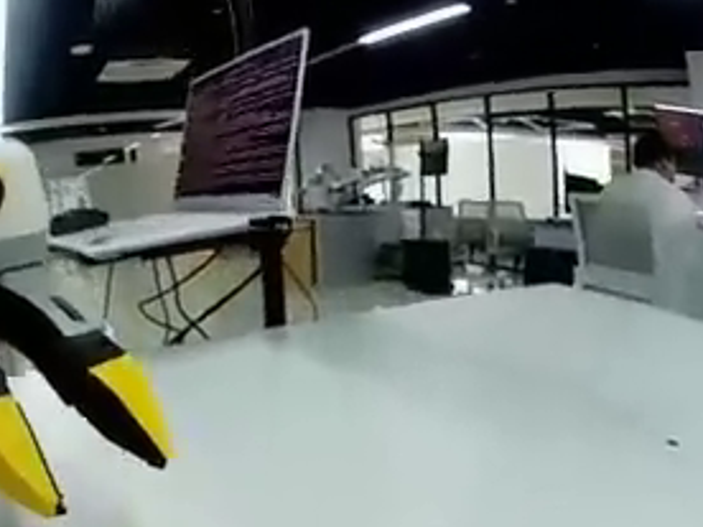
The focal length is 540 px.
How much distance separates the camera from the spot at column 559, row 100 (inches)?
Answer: 219.9
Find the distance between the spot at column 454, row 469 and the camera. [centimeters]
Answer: 34.0
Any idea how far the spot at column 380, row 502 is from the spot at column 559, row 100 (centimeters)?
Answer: 614.0
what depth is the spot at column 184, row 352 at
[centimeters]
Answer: 60.9
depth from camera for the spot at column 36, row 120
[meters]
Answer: 5.115
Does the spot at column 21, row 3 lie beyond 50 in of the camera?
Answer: yep
